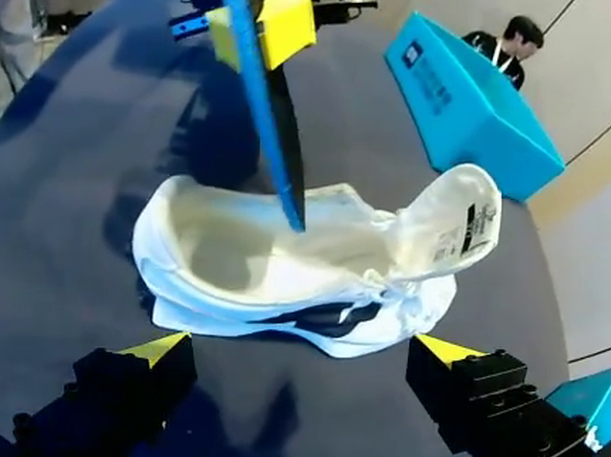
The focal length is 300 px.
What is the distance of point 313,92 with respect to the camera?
0.421m

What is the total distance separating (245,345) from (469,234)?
18.5 cm

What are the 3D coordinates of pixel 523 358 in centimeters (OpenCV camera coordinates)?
(33.7, 20.0, 33.9)

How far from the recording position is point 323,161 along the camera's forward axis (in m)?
0.357

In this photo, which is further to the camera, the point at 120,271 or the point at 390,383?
the point at 390,383

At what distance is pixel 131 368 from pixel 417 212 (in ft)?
0.606

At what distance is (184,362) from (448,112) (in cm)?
48.3

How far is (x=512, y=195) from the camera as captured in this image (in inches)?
20.17

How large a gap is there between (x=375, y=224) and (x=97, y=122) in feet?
1.032

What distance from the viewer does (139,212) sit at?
244mm

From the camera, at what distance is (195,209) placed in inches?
6.96

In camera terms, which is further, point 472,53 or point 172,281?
point 472,53

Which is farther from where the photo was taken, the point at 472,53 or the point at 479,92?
the point at 472,53

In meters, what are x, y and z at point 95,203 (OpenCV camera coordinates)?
(-0.195, -0.023, 0.229)

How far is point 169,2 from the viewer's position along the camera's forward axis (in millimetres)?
440

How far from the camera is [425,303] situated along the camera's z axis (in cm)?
22.7

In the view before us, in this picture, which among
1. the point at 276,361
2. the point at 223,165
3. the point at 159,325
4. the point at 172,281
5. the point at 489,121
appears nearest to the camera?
the point at 172,281

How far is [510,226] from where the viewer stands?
1.562 ft

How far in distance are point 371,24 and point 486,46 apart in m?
1.069

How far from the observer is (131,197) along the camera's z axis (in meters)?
0.246

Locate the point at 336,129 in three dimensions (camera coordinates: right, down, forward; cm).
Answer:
(4.2, -13.6, 39.5)

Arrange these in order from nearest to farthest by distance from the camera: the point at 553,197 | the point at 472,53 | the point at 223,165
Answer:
the point at 223,165 < the point at 472,53 < the point at 553,197

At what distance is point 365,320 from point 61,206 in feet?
0.952
